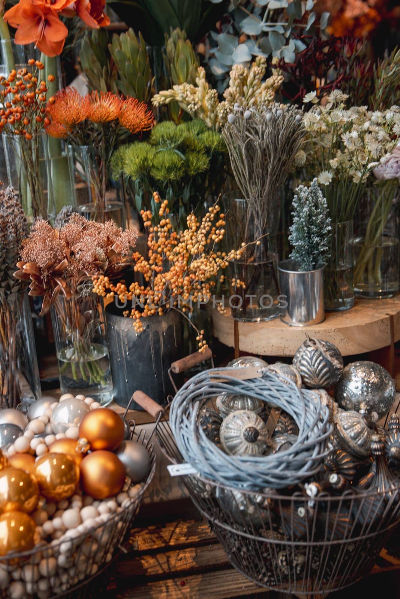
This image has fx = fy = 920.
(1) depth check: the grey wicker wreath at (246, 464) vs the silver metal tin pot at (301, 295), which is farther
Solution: The silver metal tin pot.
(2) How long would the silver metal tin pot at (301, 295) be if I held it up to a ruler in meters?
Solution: Roughly 0.14 metres.
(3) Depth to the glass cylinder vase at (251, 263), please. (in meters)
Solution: Roughly 1.87 metres.
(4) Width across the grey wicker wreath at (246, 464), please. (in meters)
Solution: Roughly 0.25 metres.
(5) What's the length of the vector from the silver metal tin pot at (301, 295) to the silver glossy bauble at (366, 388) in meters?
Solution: Roughly 0.26 metres.
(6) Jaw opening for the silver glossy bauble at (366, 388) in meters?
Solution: Roughly 0.10 metres.
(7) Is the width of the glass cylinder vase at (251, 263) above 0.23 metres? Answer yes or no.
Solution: No.
